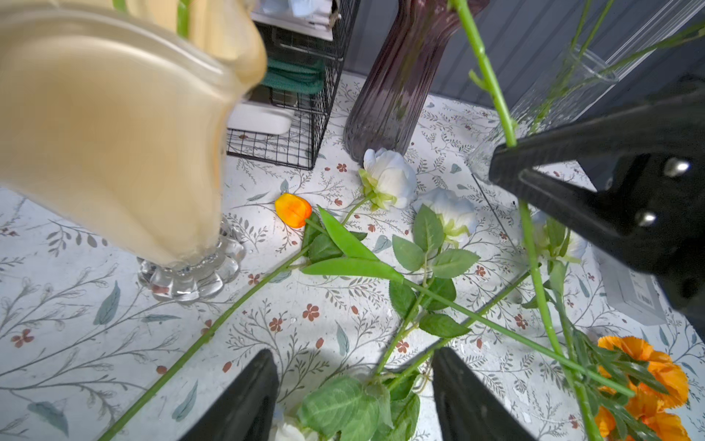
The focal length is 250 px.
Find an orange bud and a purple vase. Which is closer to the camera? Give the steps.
Orange bud: at (292, 207), depth ≈ 29.3 cm
Purple vase: at (380, 124), depth ≈ 33.5 cm
Compare the depths: 29.3 < 33.5
Closer to the camera: orange bud
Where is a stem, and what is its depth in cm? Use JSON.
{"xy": [488, 323], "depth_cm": 28.7}
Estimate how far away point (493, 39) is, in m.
0.510
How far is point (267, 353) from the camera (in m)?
0.090
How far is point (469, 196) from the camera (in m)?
0.422
